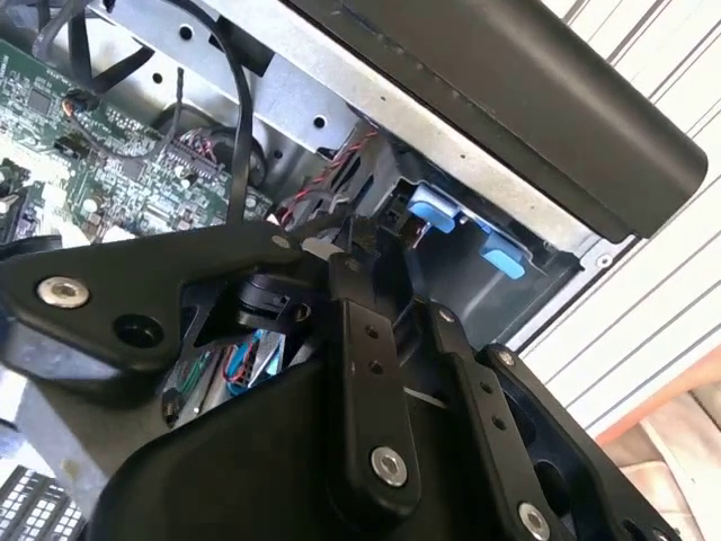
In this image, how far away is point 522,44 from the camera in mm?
114

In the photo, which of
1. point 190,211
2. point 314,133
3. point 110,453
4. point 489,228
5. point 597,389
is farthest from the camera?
point 597,389

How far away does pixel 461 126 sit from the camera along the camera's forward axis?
12.4 centimetres

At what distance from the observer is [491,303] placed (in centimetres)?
19.1

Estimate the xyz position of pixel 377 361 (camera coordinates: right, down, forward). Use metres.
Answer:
(0.003, 0.017, 0.084)

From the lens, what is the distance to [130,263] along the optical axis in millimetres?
78

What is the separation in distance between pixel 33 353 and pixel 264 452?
35mm

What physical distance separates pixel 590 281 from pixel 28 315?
0.15 meters

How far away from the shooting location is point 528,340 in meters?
0.16

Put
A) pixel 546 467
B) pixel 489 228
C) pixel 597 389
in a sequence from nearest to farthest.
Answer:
pixel 546 467 < pixel 489 228 < pixel 597 389

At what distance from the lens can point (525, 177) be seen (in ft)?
0.43

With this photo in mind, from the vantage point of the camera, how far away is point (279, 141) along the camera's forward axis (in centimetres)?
28.1

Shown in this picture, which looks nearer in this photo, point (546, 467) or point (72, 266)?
point (72, 266)

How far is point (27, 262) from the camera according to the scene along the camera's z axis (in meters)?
0.07

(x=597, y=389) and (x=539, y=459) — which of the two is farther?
(x=597, y=389)

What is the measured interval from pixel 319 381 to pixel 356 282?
0.120 feet

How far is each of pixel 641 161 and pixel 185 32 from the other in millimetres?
169

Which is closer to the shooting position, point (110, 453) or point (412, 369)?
point (110, 453)

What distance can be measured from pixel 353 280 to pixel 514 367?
0.05 metres

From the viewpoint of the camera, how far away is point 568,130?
0.408 ft

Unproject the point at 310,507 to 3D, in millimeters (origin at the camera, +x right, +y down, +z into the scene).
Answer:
(-7, 33, 61)

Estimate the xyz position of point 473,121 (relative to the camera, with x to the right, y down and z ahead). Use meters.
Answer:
(0.032, -0.041, 0.123)

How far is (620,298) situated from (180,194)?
1.120ft
